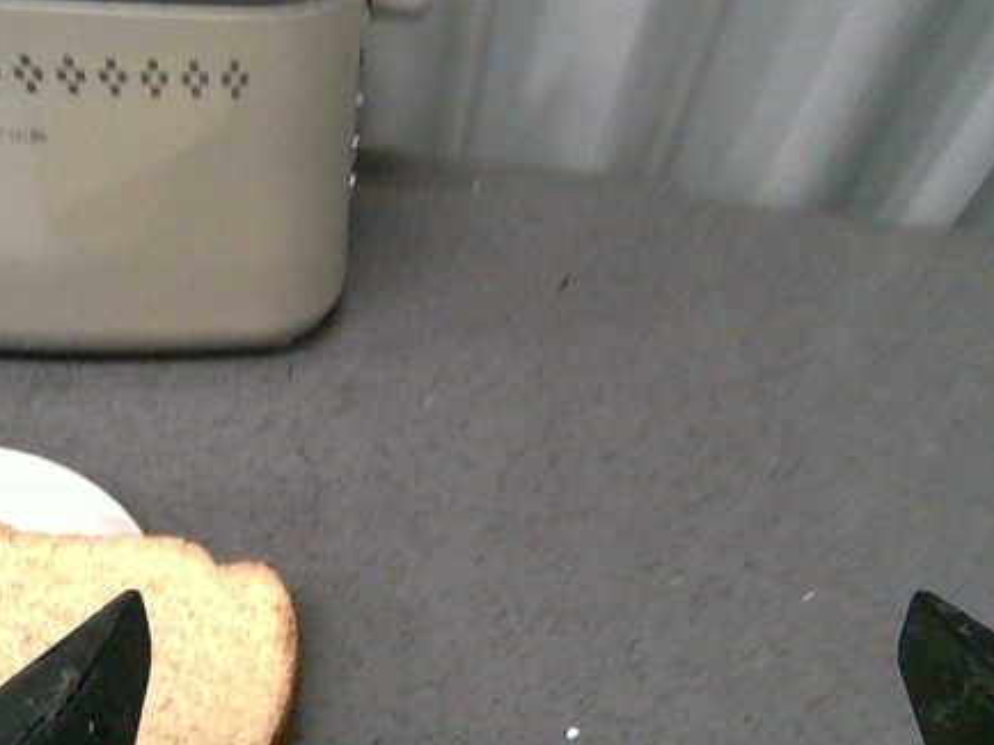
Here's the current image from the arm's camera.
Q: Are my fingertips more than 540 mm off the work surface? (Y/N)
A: N
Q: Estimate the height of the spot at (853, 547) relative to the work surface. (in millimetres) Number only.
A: 0
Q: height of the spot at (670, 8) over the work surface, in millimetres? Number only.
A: 104
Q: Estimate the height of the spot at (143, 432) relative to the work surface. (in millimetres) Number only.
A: 0
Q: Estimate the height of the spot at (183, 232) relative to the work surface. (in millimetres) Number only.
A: 83
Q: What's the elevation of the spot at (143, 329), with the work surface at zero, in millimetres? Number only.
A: 29
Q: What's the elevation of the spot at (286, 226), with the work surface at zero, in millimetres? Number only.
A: 82
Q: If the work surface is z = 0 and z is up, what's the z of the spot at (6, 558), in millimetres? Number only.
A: 22
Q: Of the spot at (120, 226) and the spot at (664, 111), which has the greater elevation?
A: spot at (120, 226)
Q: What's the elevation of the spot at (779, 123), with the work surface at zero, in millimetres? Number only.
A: 46
